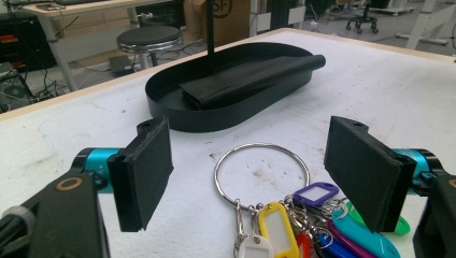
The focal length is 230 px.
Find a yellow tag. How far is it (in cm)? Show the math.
Pixel: (275, 229)
Endpoints: (264, 237), (291, 227)
Span in pixels = √((291 − 264)² + (237 − 227)²) = 29 px
Actual span ≈ 1.9 cm
Depth = focal length × actual span ÷ span in pixels = 230 × 1.9 ÷ 29 = 15.1 cm
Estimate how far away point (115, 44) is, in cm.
171.1
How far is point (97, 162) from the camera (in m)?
0.079
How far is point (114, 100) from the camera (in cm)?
34.3
